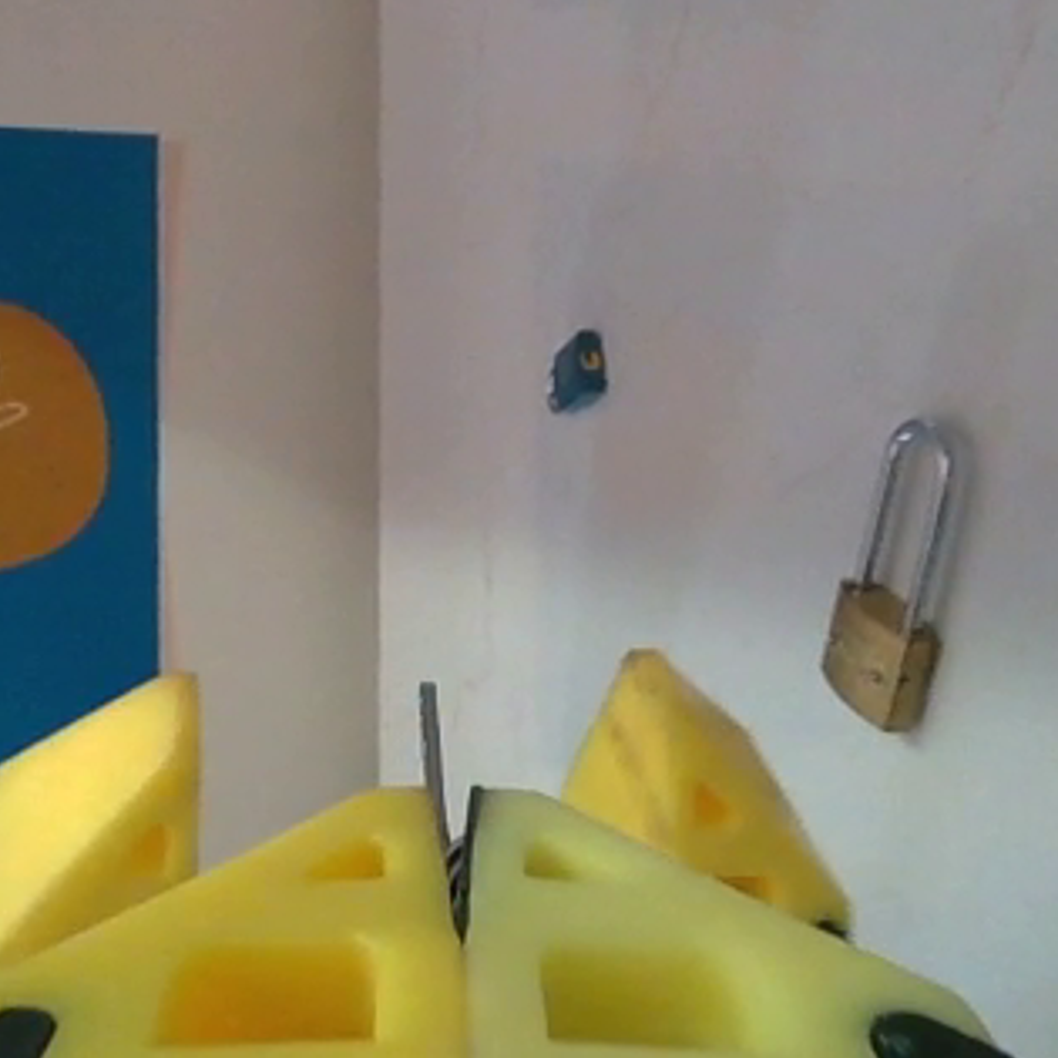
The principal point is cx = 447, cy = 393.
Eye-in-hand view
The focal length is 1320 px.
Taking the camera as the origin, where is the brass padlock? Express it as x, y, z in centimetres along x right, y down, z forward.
(10.3, 5.8, 31.2)

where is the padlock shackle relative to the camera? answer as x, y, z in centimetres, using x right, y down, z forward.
(11.2, 1.0, 31.4)

